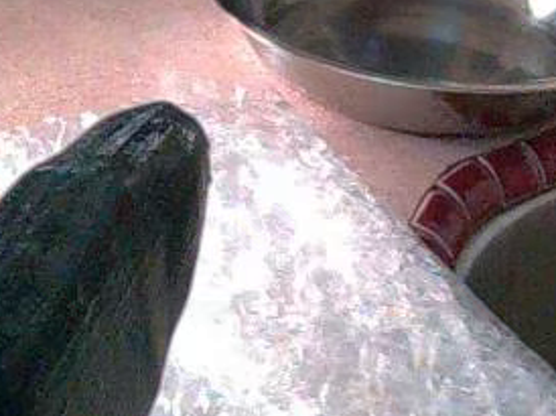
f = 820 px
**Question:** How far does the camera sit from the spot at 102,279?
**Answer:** 7.1 cm

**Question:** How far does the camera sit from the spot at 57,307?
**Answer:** 6.6 cm

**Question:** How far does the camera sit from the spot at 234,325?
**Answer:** 15.5 cm

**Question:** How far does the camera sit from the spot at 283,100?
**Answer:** 28.3 cm

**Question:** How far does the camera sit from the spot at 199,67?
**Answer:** 29.7 cm

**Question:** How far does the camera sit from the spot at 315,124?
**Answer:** 27.1 cm

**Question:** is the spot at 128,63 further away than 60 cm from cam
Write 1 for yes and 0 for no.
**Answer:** 0

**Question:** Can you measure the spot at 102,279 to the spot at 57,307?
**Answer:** 0.6 cm

